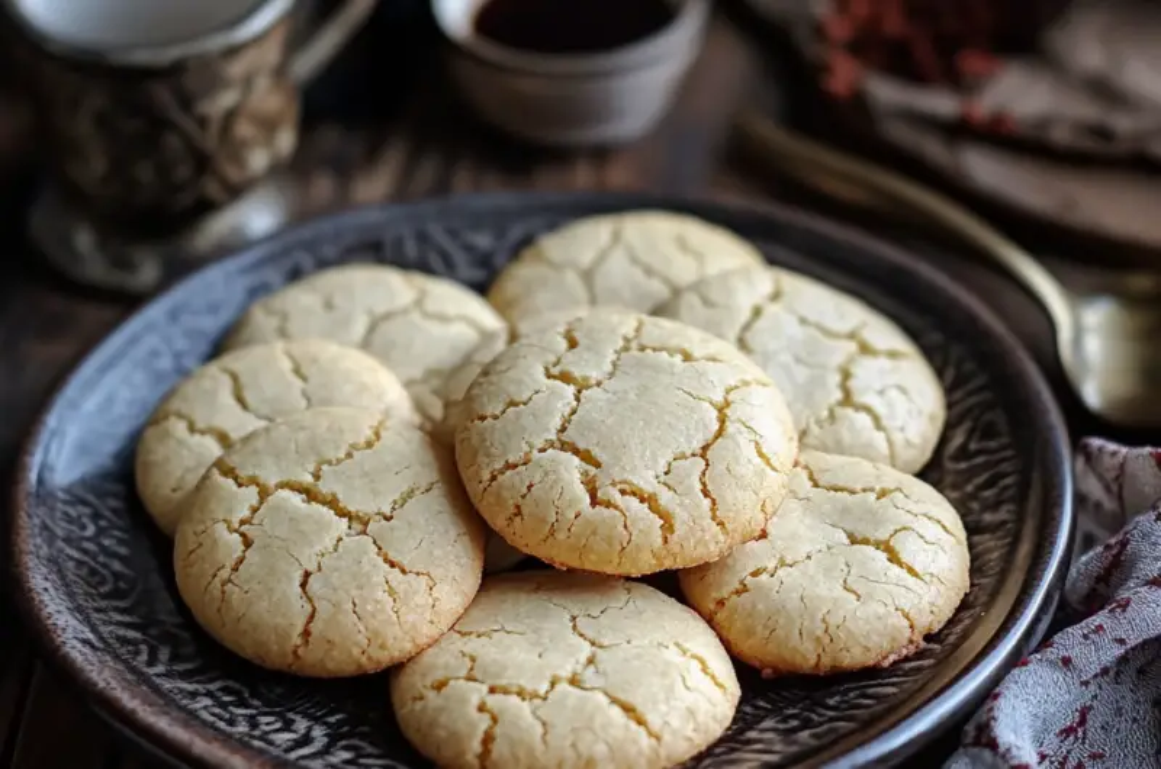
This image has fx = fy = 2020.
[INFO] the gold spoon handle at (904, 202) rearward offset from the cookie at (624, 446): 14 cm
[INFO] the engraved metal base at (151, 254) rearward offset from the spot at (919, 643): 16 cm
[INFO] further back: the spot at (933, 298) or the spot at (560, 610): the spot at (933, 298)
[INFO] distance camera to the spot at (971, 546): 42 cm
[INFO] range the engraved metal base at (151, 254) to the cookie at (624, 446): 20 cm
